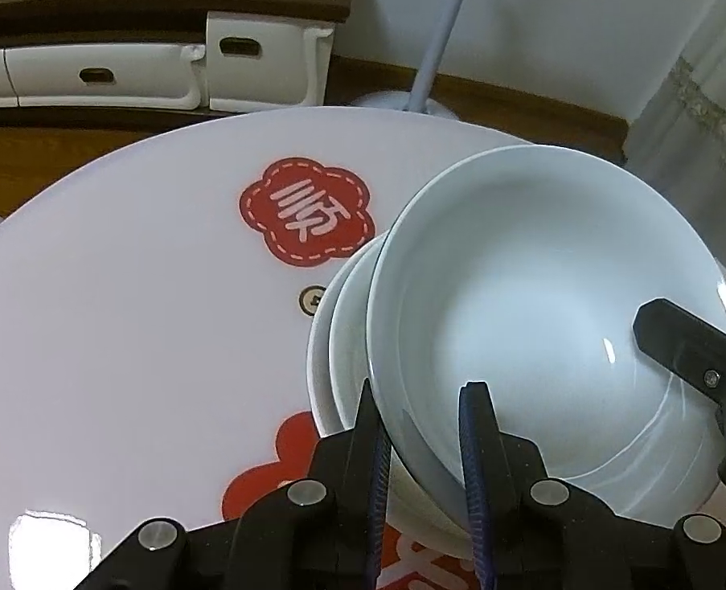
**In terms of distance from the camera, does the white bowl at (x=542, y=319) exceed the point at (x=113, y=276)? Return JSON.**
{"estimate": false}

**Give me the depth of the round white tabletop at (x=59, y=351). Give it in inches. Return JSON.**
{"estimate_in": 8.4}

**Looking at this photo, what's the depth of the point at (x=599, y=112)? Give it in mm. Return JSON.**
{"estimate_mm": 1506}

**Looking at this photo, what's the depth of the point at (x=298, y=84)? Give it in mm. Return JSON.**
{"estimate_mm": 1101}

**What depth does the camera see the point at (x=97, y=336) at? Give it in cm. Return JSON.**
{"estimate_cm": 22.1}

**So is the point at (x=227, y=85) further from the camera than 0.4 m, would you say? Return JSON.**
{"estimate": true}

